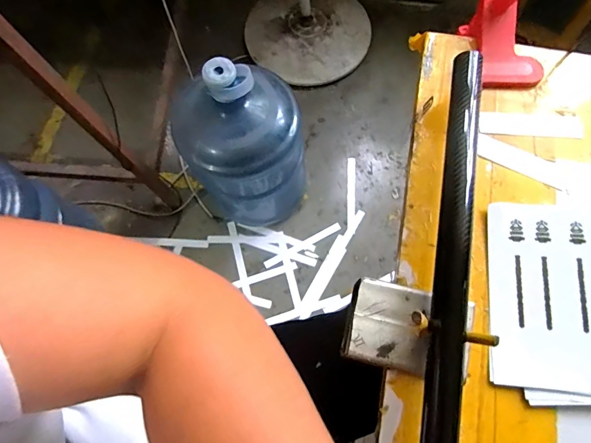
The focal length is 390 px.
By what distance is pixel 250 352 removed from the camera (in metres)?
0.182

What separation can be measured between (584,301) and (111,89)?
135.0 centimetres

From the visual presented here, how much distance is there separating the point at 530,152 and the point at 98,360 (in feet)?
1.072

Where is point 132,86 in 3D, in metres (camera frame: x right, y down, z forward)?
(-0.513, -0.427, 1.267)

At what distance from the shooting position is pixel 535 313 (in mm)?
261

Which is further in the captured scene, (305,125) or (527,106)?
(305,125)

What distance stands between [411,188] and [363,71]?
100.7 centimetres

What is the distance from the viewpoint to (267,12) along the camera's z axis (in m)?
1.214

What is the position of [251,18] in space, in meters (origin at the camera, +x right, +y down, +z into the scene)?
(-0.132, -0.618, 1.203)

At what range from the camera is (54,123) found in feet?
3.912

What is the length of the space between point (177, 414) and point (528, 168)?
0.300 metres

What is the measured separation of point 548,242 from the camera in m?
0.273

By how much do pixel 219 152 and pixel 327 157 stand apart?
422mm

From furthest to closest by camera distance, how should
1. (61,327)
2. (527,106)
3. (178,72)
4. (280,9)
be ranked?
(280,9), (178,72), (527,106), (61,327)

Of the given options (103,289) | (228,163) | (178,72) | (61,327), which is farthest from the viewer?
(178,72)

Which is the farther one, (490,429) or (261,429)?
(490,429)

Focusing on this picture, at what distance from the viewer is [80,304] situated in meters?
0.157

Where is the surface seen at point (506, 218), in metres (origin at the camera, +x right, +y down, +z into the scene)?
(0.159, -0.002, 0.283)

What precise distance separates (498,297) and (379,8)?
49.73 inches

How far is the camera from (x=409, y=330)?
0.262 meters

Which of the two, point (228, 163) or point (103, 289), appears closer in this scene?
point (103, 289)

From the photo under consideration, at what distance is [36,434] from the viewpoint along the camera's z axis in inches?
10.74

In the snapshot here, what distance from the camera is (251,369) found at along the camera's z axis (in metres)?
0.175
